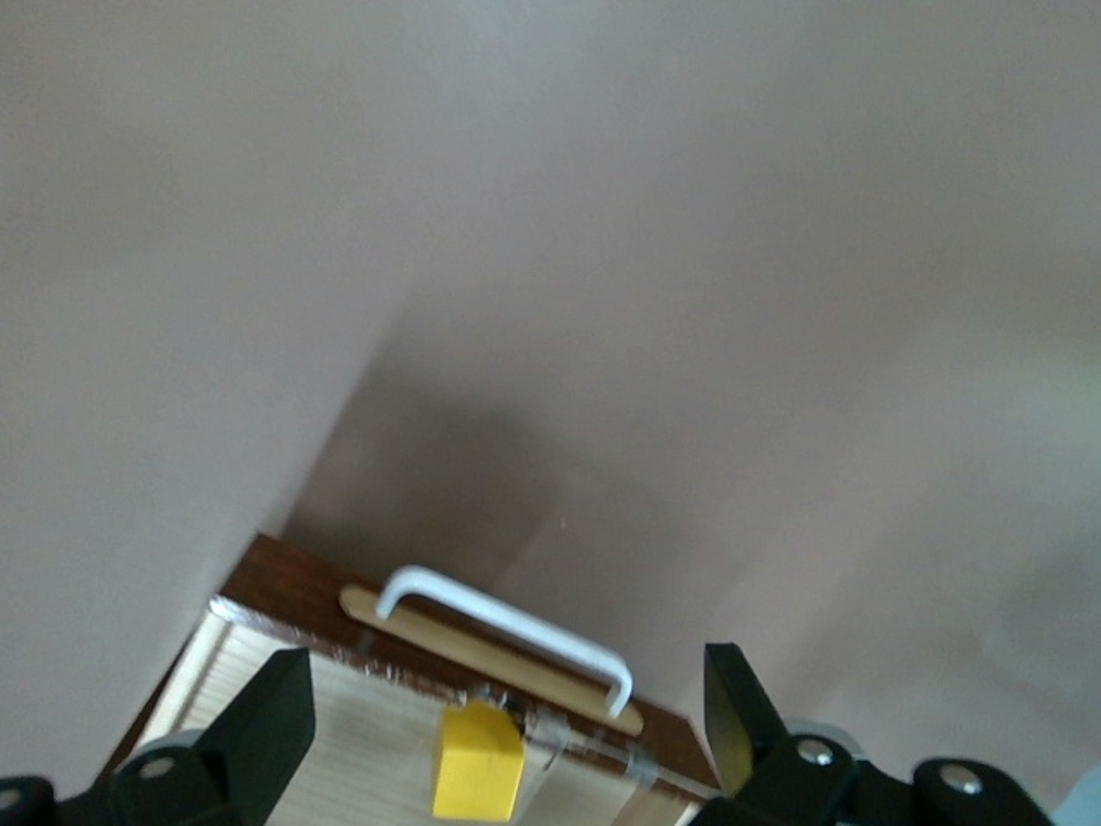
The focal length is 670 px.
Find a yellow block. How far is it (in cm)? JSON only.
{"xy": [479, 747], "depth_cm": 38.4}
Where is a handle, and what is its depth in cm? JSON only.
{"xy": [418, 580], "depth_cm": 37.8}
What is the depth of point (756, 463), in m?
0.54
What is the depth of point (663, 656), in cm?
59.4
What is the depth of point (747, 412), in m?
0.52
